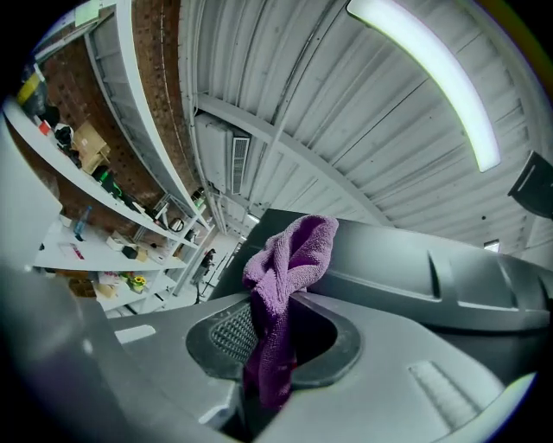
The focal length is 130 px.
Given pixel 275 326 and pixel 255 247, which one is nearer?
pixel 275 326

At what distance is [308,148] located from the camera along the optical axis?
132.3 cm

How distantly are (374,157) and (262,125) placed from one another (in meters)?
1.186

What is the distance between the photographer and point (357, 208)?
144.5 centimetres

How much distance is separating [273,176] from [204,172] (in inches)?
50.51

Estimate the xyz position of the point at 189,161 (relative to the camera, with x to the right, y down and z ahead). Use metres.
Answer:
(-1.340, -0.955, 1.698)

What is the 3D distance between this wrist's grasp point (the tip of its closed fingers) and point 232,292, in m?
0.094

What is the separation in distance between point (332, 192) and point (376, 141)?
0.877 meters

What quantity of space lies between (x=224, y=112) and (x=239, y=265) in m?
1.617

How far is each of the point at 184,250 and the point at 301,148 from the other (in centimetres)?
259.6

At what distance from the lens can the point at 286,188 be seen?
2.084m

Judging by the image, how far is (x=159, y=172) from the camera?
36.55 inches

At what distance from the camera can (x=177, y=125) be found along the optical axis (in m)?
1.089

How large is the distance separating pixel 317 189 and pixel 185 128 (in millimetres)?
1947

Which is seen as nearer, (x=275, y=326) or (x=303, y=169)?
(x=275, y=326)

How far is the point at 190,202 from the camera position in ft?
4.289

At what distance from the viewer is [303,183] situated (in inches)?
72.63

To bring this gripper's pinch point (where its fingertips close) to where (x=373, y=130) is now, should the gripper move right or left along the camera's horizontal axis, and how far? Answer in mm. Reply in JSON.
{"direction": "right", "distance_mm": 851}

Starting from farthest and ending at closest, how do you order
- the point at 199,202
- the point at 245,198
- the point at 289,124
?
the point at 245,198 > the point at 199,202 > the point at 289,124

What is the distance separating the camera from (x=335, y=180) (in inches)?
51.57

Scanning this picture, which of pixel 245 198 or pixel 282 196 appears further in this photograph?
pixel 245 198

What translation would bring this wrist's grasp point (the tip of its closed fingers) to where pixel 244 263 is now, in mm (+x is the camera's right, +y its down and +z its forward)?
(-44, 10, 90)

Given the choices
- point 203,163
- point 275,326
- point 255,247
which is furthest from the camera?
point 203,163

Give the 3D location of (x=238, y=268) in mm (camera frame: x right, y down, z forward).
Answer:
(-58, 71, 193)

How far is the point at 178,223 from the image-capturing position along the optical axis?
1780 millimetres

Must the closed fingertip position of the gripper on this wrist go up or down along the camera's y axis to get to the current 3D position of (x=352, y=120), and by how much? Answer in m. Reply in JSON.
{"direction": "up", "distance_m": 0.942}

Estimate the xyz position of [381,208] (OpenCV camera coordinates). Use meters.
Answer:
(1.415, -0.191, 1.482)
